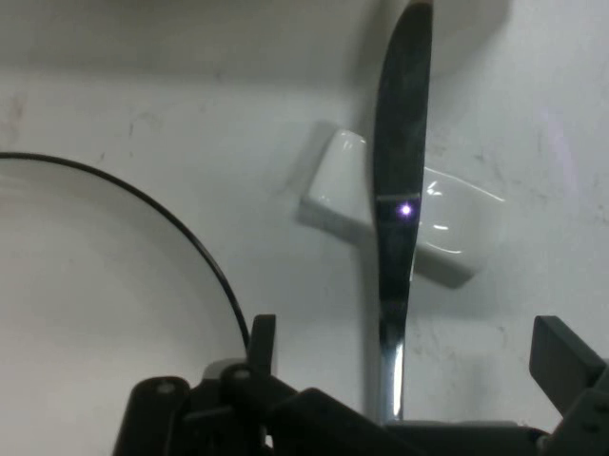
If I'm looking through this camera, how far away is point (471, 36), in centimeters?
23.0 centimetres.
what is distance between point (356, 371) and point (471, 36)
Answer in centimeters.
13.9 centimetres.
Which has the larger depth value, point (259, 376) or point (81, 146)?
Point (81, 146).
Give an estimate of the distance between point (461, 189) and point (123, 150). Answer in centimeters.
13.2 centimetres.
